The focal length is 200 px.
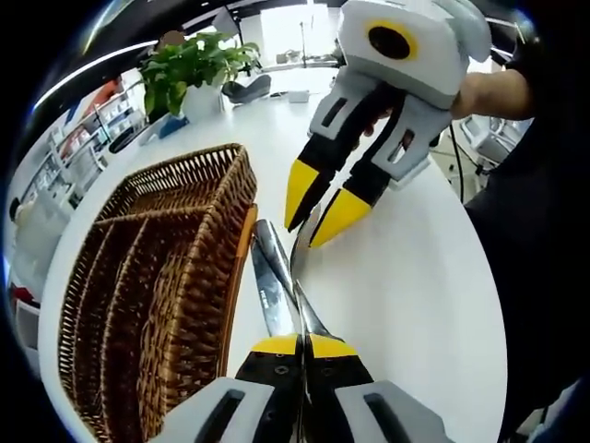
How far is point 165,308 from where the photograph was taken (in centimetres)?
13.0

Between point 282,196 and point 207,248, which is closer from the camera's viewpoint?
point 207,248

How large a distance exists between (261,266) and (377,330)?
101 millimetres

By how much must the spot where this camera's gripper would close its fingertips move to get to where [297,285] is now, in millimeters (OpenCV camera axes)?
(-4, -16, 17)

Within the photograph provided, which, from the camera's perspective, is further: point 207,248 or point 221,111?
point 221,111

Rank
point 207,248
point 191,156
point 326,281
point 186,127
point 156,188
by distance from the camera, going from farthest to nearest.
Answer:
point 186,127 > point 156,188 > point 191,156 > point 326,281 > point 207,248

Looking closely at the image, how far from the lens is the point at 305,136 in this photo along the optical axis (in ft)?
0.923

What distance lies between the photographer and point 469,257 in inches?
5.50

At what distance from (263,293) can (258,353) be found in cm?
6.9

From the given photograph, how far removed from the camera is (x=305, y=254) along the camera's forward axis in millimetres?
158

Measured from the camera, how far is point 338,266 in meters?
0.150

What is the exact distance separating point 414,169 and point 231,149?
0.583 ft

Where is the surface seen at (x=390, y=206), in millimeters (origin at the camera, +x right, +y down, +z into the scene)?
(85, -33, 182)

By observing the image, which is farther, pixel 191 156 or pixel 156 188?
pixel 156 188

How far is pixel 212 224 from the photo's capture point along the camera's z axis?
124 mm

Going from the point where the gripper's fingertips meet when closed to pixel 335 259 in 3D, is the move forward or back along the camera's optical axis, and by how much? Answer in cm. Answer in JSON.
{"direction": "forward", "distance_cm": 2.9}

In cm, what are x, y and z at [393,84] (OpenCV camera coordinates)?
(5.6, -9.9, 8.5)

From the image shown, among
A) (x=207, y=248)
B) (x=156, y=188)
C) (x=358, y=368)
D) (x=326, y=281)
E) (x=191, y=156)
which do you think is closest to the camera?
(x=358, y=368)

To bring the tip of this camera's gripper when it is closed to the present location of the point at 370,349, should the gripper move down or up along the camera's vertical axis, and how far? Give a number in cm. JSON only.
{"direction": "down", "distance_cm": 2.4}

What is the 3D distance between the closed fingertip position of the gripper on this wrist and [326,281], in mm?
32

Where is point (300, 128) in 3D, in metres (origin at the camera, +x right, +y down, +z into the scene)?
(-0.010, -0.193, 0.302)

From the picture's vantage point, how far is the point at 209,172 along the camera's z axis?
212mm

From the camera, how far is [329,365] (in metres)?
0.067

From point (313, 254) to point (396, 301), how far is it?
7.6 centimetres

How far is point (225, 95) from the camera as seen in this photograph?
1.512 ft

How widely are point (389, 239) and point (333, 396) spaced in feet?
0.455

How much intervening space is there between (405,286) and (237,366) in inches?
5.44
